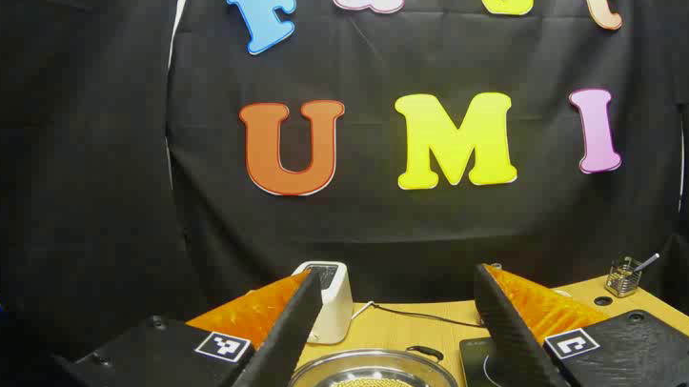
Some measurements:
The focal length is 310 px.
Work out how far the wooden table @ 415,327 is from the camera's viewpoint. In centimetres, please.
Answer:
66.0 centimetres
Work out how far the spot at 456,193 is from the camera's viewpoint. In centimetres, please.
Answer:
74.8 centimetres
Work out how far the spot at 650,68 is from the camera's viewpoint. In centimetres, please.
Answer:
49.8 centimetres
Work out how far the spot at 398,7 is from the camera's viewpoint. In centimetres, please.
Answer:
67.0 centimetres
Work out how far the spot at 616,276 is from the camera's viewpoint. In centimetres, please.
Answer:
54.7 centimetres
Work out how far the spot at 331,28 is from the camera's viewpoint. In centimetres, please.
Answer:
72.4 centimetres
